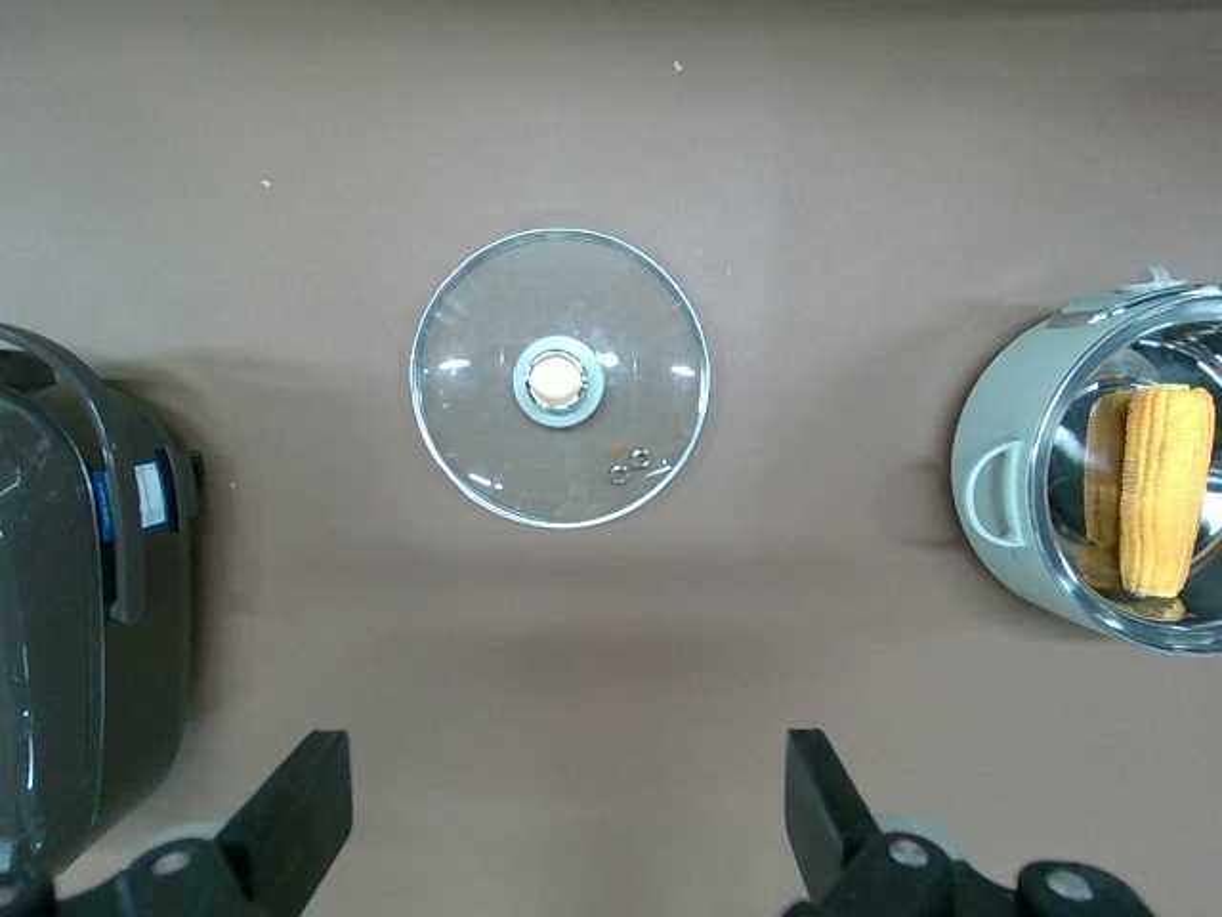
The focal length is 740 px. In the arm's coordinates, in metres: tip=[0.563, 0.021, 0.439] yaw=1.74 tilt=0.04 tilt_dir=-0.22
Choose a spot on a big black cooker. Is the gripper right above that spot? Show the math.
Big black cooker: pixel (79, 591)
Where the gripper would land: (612, 476)
Error right in the picture: about -0.330 m
Error up in the picture: about -0.044 m
Picture right, in the arm's axes = (cos(yaw), sin(yaw)) = (cos(1.74), sin(1.74)) = (-0.168, 0.986)
Picture up, in the arm's axes = (-sin(yaw), cos(yaw)) = (-0.986, -0.168)
Move = error right * picture right + error up * picture up = -0.330 * (-0.168, 0.986) + (-0.044) * (-0.986, -0.168) = (0.099, -0.318) m
Target = tip + move = (0.563, 0.021) + (0.099, -0.318) = (0.662, -0.297) m
Distance to move = sqrt(0.099^2 + (-0.318)^2) = 0.333 m
Lined up (within 0.02 m)? 0.333 >= 0.02, so no
